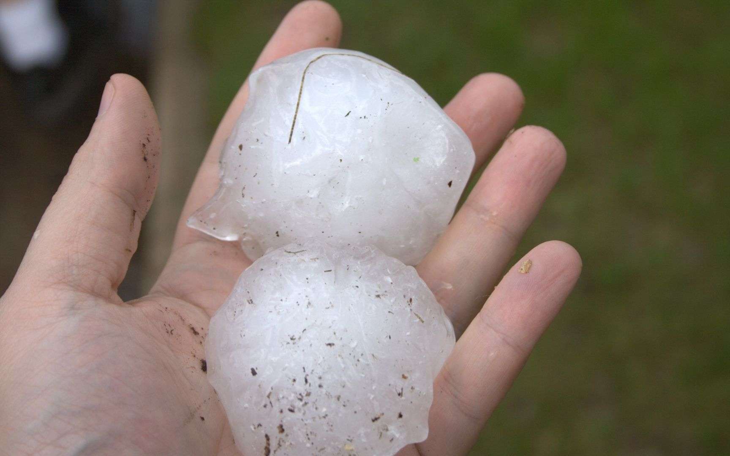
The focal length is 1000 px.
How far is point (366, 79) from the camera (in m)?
0.27
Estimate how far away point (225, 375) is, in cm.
24.1
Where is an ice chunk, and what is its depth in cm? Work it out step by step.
Pixel: (339, 160)
Endpoints: (220, 164), (472, 151)
Span in the image = sqrt((472 - 220)**2 + (164 - 151)**2) = 252 px
True span ~ 6.7 cm
Depth = focal length * true span / span in the image = 1000 * 6.7 / 252 = 26.6 cm
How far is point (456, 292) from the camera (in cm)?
27.6
